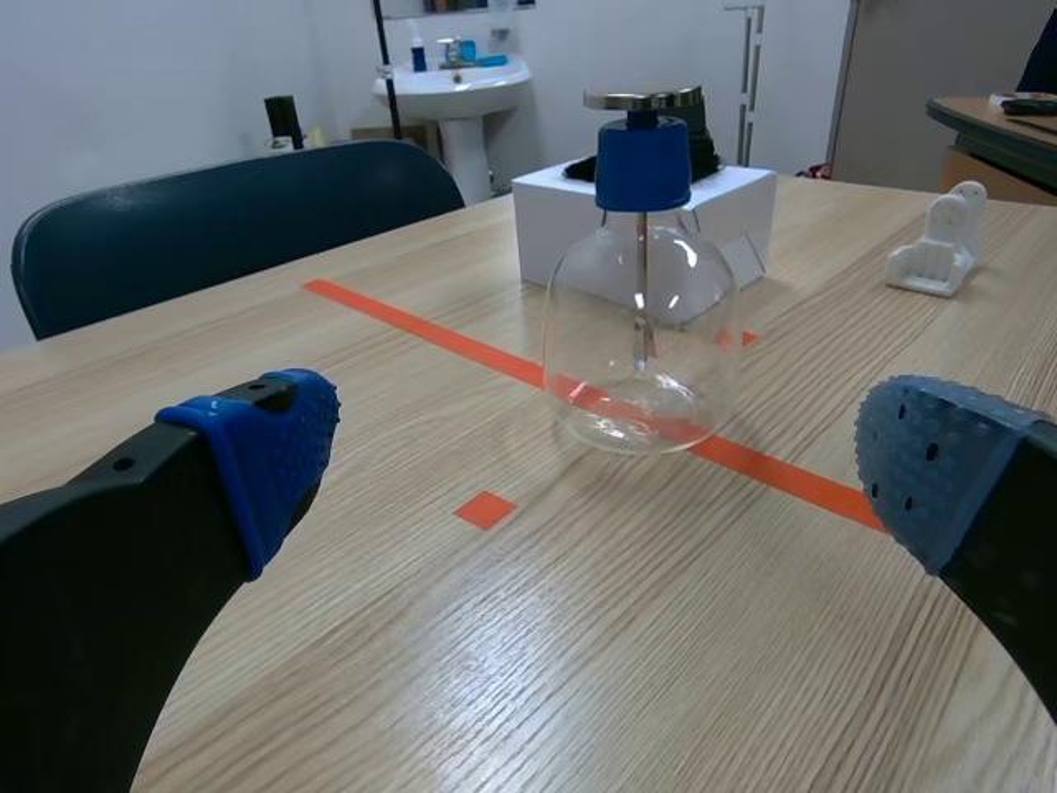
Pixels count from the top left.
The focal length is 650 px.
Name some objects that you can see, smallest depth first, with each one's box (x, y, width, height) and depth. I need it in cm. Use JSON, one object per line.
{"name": "wooden desk", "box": [0, 180, 1057, 613], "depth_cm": 23.7}
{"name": "clear glass bottle", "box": [543, 208, 199, 246], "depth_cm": 25.9}
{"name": "white box", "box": [514, 165, 264, 124], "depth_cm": 42.8}
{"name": "white plastic part", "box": [885, 182, 103, 115], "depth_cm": 44.3}
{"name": "black object", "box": [565, 102, 157, 81], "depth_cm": 44.5}
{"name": "black object", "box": [12, 140, 452, 199], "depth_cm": 54.8}
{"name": "wooden desk", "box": [927, 97, 130, 108], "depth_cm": 101.0}
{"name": "black object", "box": [264, 96, 40, 54], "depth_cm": 177.1}
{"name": "white sink", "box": [373, 56, 159, 149], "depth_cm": 227.7}
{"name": "blue bottle", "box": [408, 20, 20, 53], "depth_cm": 249.6}

